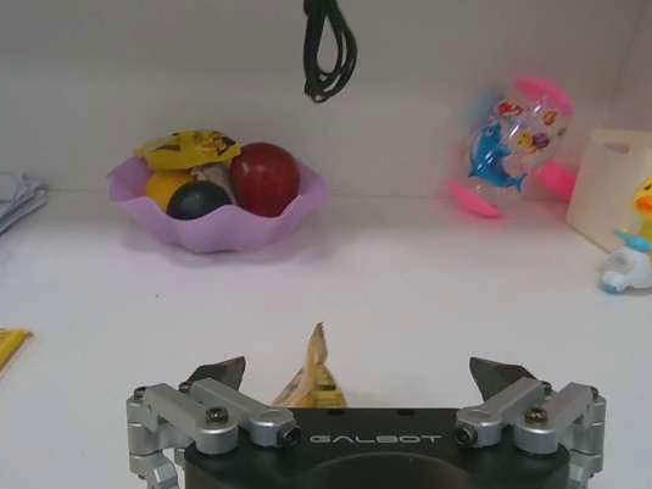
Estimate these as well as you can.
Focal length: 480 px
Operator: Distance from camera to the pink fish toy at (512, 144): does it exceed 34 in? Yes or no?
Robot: No
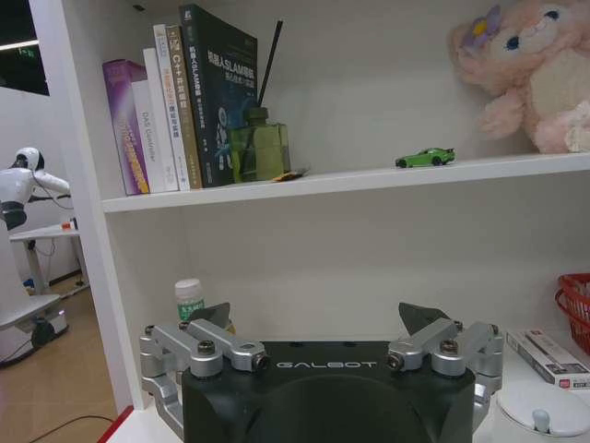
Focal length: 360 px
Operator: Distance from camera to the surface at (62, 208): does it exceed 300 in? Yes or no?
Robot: No
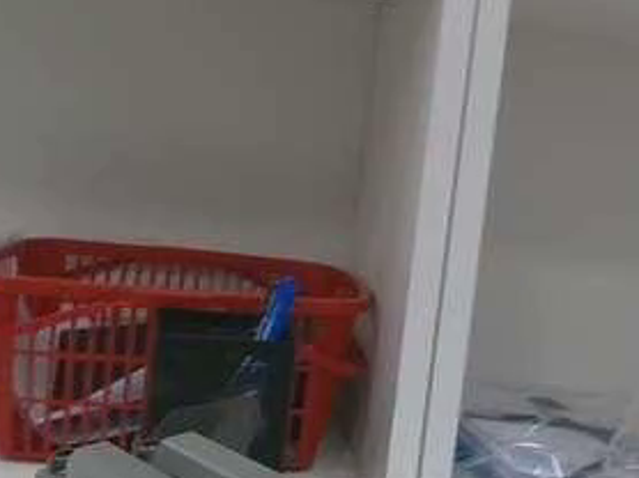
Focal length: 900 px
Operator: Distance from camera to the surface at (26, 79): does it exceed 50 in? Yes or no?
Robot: No
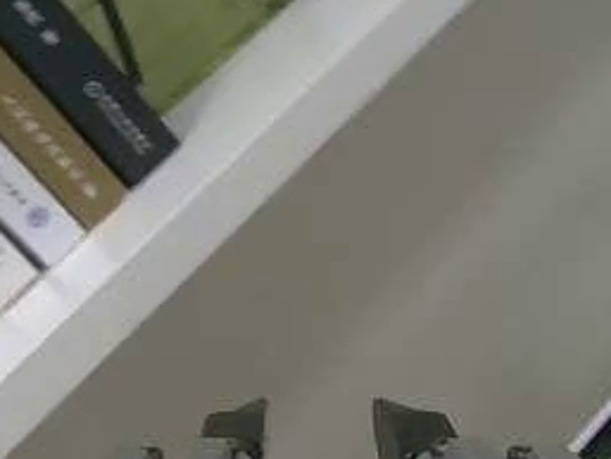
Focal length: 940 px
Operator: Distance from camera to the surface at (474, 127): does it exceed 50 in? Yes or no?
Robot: No
